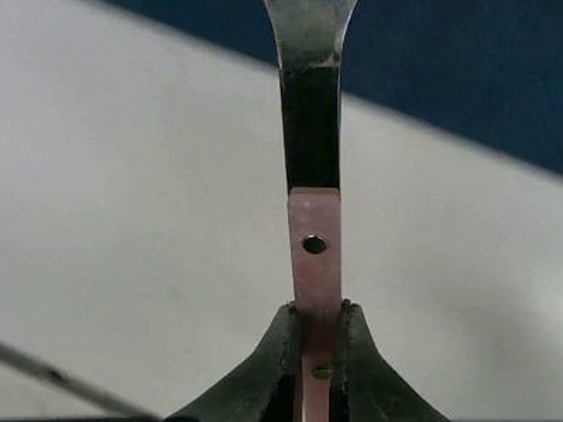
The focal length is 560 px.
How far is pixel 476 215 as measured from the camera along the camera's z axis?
25.9cm

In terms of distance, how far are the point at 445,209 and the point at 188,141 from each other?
0.134 m

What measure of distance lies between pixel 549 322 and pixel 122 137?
0.776ft

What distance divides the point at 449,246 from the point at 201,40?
15.8cm

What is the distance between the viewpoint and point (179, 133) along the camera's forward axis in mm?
295

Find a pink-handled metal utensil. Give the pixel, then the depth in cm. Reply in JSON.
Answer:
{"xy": [312, 116], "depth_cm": 11.1}

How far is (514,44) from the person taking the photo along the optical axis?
0.243 meters

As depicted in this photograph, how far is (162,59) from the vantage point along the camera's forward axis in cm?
29.1

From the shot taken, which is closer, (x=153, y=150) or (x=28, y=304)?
(x=153, y=150)

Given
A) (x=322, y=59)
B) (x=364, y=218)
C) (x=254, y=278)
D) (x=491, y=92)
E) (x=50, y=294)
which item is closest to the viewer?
(x=322, y=59)

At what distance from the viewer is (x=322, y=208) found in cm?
11.8

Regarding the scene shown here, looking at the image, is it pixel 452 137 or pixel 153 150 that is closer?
pixel 452 137

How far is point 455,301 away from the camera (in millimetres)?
267

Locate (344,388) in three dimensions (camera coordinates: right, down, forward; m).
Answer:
(0.010, 0.028, 0.087)

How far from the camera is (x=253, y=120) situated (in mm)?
283

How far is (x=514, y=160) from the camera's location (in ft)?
0.821

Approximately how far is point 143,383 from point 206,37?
193mm

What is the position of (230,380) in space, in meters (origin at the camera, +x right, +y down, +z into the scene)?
(-0.008, 0.029, 0.094)
